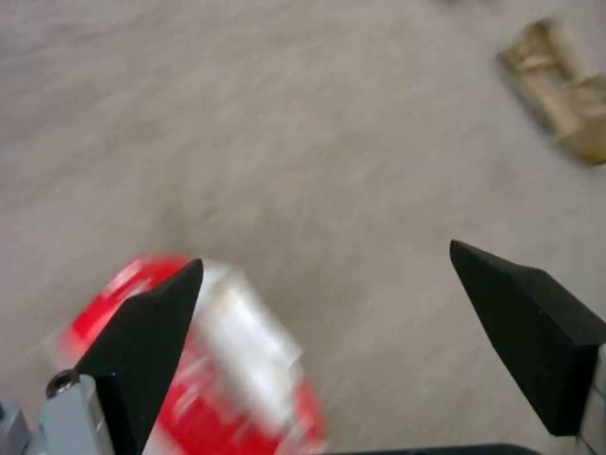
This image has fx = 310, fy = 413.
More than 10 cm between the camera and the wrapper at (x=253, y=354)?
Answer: yes
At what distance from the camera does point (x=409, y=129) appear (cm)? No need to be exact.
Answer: Around 35 cm.
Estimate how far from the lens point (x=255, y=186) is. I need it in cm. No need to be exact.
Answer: Maybe 27 cm.
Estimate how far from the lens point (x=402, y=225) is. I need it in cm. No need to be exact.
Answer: Roughly 30 cm.
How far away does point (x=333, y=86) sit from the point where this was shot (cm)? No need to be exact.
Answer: Point (x=333, y=86) sits about 34 cm away.
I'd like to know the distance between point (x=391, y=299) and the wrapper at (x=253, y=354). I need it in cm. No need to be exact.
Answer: Approximately 13 cm.
